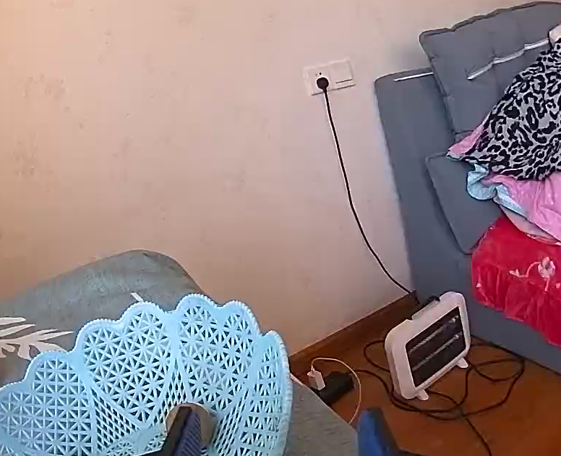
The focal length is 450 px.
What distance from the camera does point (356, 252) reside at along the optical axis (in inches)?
59.33

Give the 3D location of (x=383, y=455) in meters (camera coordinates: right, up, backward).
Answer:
(0.023, -0.050, -0.088)

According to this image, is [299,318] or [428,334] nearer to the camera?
[428,334]

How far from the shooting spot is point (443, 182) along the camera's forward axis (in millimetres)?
1319

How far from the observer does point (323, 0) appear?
1.330 meters

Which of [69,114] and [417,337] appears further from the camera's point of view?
[417,337]

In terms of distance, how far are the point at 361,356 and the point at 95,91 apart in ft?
3.905

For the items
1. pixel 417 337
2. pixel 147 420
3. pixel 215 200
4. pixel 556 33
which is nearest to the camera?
pixel 147 420

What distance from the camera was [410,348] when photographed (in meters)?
1.176

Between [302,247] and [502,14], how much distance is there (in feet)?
3.925

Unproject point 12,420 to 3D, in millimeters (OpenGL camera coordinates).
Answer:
(-176, -117, -231)

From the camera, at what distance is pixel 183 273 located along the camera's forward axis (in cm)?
53.3

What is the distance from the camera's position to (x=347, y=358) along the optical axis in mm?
1490

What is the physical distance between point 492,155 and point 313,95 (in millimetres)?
573

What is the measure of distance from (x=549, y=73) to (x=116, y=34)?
1289 mm

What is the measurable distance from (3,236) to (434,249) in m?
1.327

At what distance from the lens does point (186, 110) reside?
1200 mm

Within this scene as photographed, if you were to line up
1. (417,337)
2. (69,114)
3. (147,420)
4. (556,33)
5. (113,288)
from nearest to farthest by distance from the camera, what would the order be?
1. (147,420)
2. (113,288)
3. (69,114)
4. (417,337)
5. (556,33)

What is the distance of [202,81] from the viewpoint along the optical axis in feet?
3.957

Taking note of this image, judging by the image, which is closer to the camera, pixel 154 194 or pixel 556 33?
pixel 154 194

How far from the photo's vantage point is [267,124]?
130.9 centimetres

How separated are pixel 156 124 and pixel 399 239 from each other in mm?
928

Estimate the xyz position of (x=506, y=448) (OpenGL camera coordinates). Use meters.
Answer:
(0.589, -0.538, -0.932)
